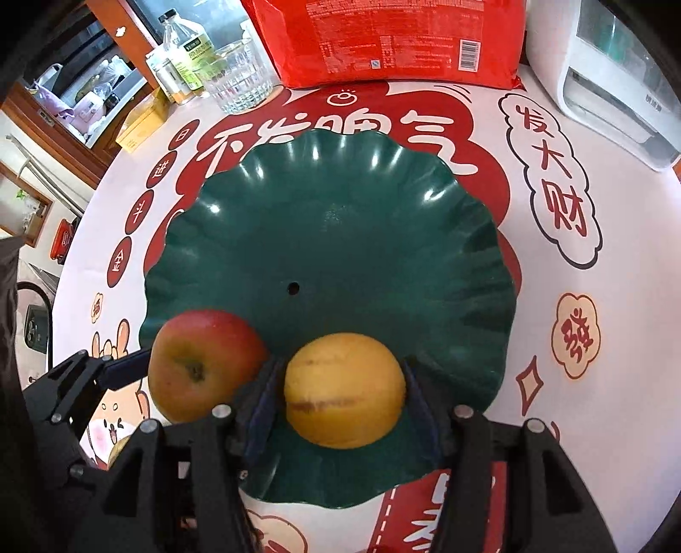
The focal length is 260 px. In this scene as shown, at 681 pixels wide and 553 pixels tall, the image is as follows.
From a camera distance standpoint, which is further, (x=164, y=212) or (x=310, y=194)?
(x=164, y=212)

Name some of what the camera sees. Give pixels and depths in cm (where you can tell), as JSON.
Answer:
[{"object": "apple", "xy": [204, 363], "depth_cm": 10.1}, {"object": "bag", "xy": [395, 38]}, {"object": "yellow fruit", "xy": [344, 389], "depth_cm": 8.4}]

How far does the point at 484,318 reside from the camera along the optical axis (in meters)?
0.11

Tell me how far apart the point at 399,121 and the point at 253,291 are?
0.19m

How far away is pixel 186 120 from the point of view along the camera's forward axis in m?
0.29

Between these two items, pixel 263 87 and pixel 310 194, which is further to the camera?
pixel 263 87

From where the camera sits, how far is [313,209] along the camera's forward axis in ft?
0.55

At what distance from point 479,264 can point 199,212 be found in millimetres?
195

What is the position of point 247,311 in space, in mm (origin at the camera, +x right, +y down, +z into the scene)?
(-60, 12, 157)

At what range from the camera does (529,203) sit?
146 mm

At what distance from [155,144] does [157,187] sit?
14.2cm

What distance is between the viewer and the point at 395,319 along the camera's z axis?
0.14 meters

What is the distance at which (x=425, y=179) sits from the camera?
0.465 ft

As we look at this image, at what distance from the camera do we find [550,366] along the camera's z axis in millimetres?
115

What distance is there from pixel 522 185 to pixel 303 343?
19.4cm

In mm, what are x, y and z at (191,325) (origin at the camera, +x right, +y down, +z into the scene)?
(-69, 15, 105)

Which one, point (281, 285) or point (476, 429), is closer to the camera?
point (476, 429)

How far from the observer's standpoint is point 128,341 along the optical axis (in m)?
0.18
